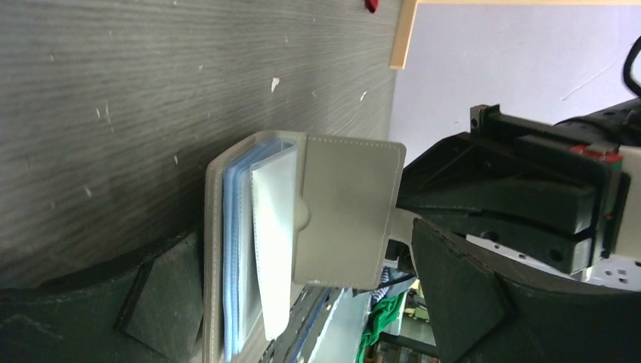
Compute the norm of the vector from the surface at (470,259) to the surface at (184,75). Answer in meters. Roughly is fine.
The 3D distance between the surface at (470,259) and the surface at (184,75) comes to 0.11 meters.
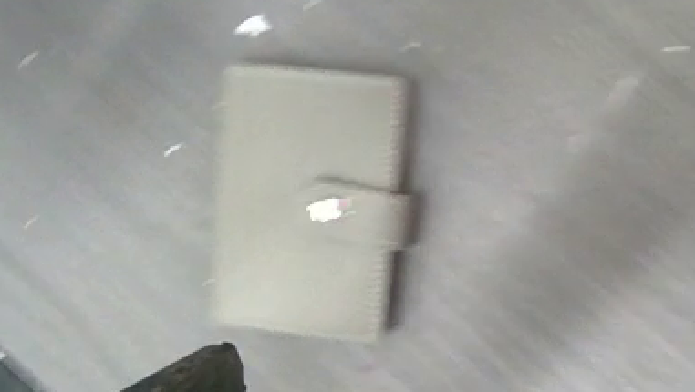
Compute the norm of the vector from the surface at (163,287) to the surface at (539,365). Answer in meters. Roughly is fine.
The 3D distance between the surface at (163,287) and the surface at (539,365) comes to 0.17 meters.
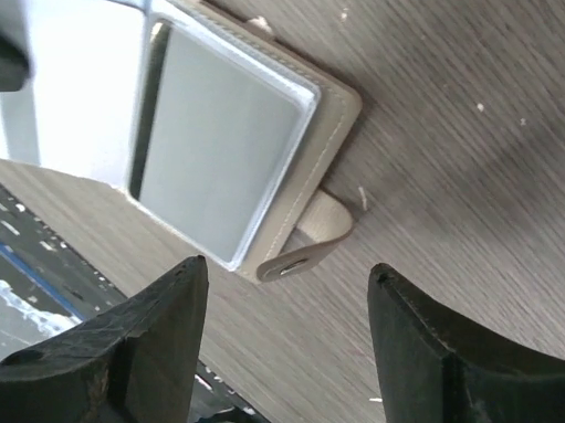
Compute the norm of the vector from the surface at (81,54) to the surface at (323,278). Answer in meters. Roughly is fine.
The 3D distance between the surface at (81,54) and the surface at (323,278) comes to 0.12 meters.
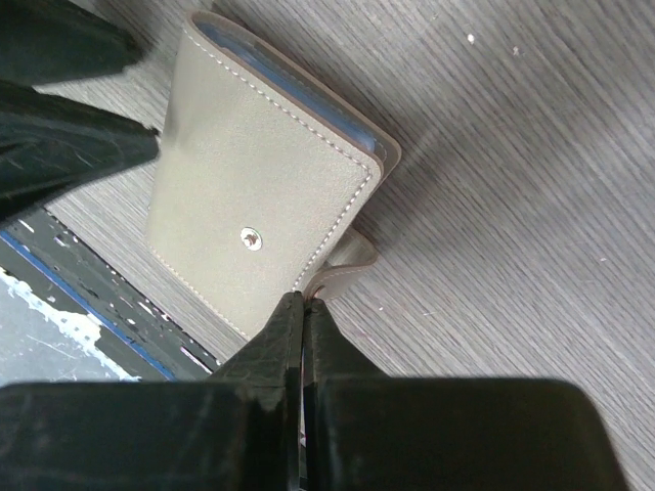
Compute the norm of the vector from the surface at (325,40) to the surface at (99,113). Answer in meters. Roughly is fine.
The 3D distance between the surface at (325,40) and the surface at (99,113) comes to 0.07 meters.
